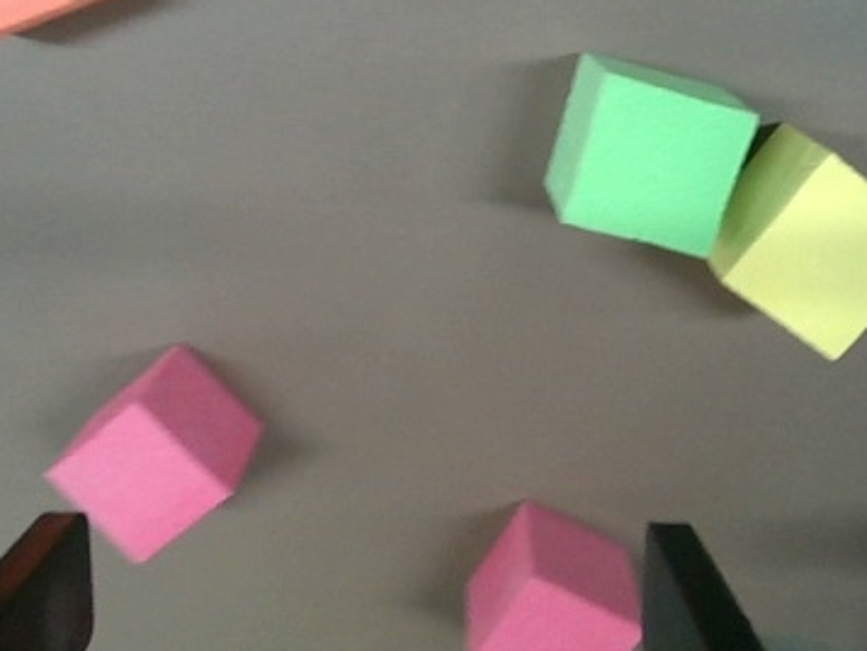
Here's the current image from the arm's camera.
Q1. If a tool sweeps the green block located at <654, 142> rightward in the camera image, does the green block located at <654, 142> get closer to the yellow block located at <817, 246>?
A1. Yes.

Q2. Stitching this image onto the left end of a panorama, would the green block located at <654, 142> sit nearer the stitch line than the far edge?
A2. Yes.

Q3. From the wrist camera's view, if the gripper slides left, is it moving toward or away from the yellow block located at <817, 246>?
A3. Away from.

